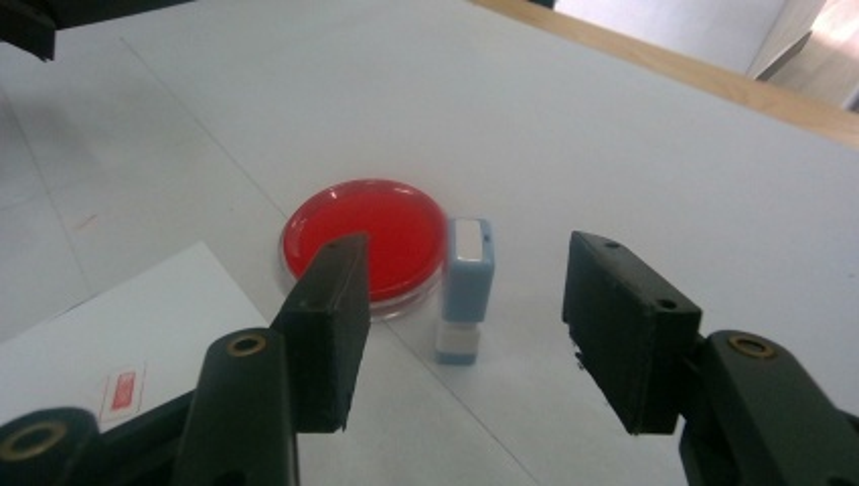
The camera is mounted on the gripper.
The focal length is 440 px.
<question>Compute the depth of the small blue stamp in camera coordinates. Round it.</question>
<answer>The camera is 14 centimetres from the small blue stamp.</answer>
